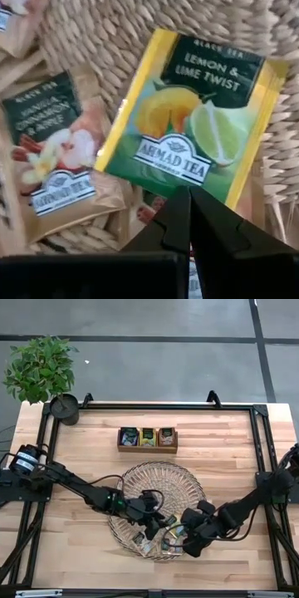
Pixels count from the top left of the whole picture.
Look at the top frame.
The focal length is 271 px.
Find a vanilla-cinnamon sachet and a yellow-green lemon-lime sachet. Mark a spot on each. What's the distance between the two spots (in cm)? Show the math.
Vanilla-cinnamon sachet: pixel (58, 166), depth ≈ 13.2 cm
Yellow-green lemon-lime sachet: pixel (186, 125), depth ≈ 12.2 cm
Difference in the image plane ≈ 6.5 cm
Depth difference = 13.2 − 12.2 = 1.0 cm
Distance = √(difference in the image plane² + depth difference²) = √(6.5² + 1.0²) = 6.6 cm
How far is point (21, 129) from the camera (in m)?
0.14
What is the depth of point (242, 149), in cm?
11.8
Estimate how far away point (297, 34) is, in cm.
12.6
